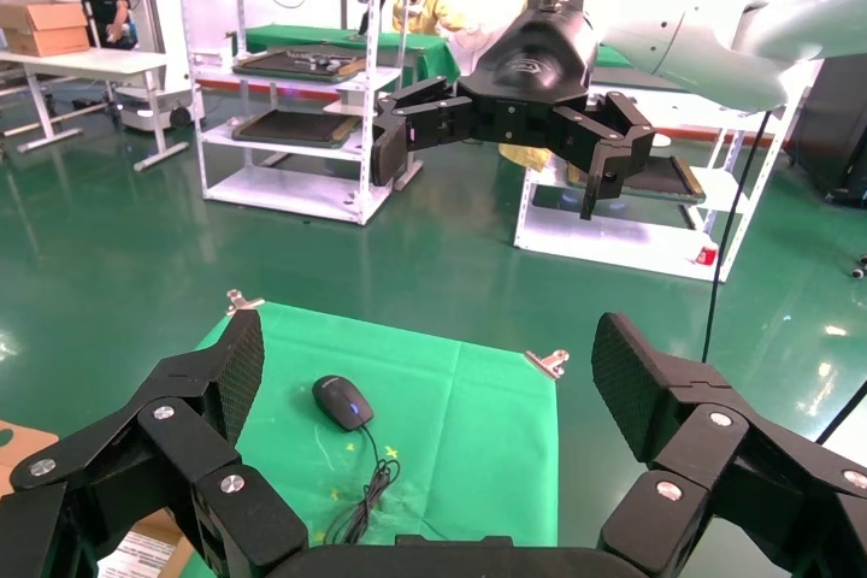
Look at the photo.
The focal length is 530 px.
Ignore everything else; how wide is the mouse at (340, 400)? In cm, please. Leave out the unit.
5.3
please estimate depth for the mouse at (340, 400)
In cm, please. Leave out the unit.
70.7
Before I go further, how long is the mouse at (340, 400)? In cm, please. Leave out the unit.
9.0
